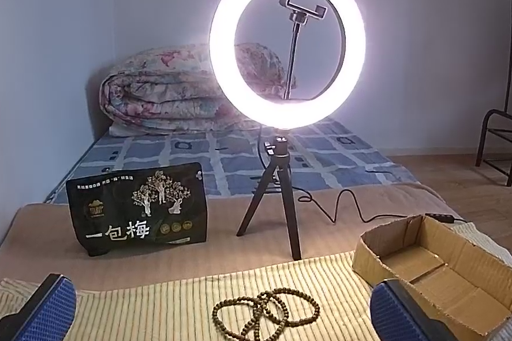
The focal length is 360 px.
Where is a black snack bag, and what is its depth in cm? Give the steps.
Pixel: (146, 206)
Edges: (72, 218), (205, 200)
Apparent size = √((205 - 72)² + (218 - 200)²) = 134 px
Actual size ≈ 23.2 cm
Depth = focal length · actual size / apparent size = 360 · 23.2 / 134 = 62.3 cm
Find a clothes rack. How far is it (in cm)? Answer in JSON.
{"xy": [511, 135], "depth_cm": 155.8}
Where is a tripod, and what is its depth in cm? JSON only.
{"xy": [280, 156], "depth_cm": 57.3}
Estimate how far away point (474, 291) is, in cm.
43.5
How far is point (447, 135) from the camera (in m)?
1.946
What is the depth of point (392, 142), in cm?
195.2
